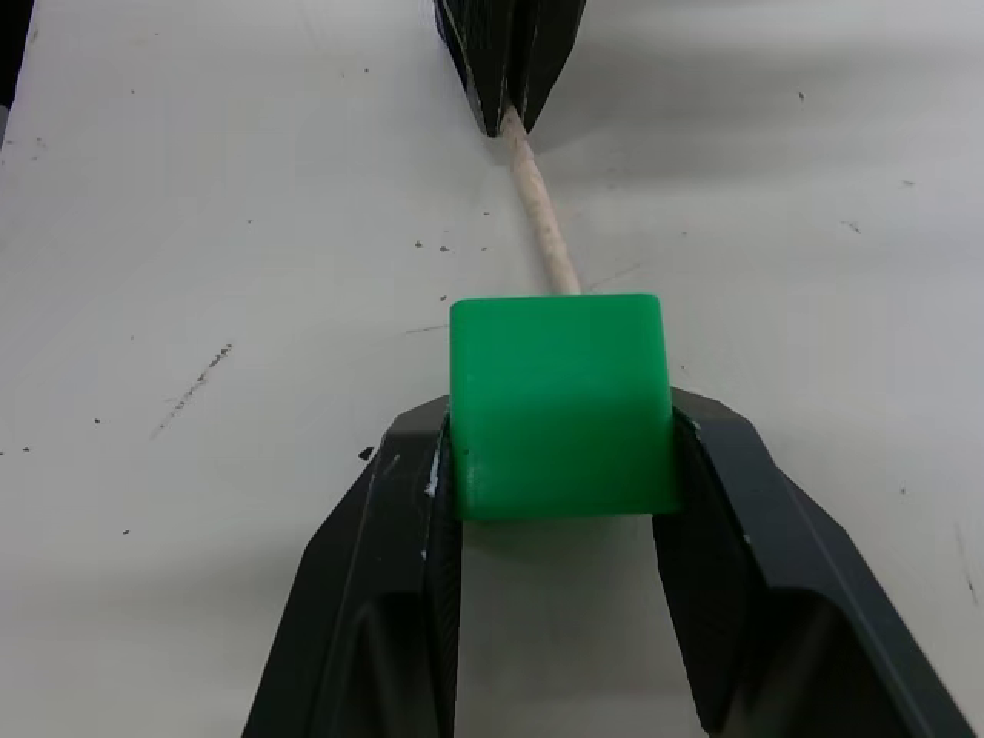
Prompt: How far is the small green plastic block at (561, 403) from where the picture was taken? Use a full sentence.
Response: The z-distance from the camera to the small green plastic block at (561, 403) is 3.1 inches.

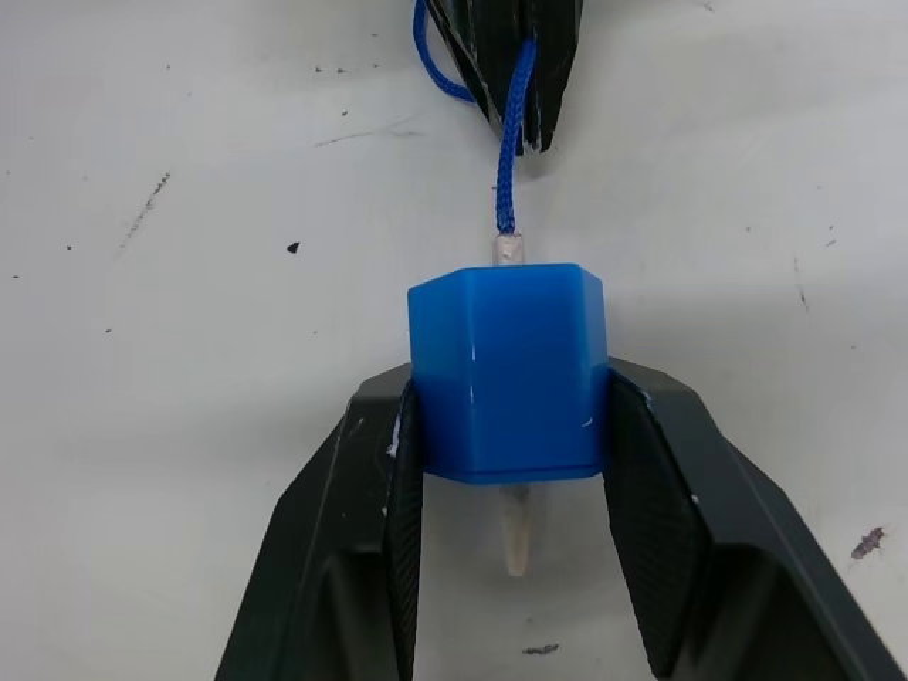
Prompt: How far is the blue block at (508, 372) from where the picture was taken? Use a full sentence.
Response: The z-distance from the camera to the blue block at (508, 372) is 3.1 inches.

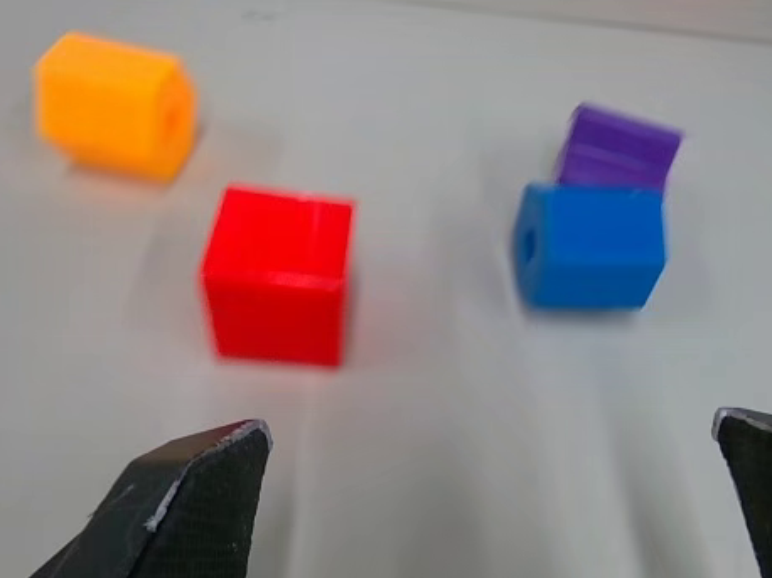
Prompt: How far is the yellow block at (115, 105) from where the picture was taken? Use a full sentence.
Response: The z-distance from the camera to the yellow block at (115, 105) is 6.5 inches.

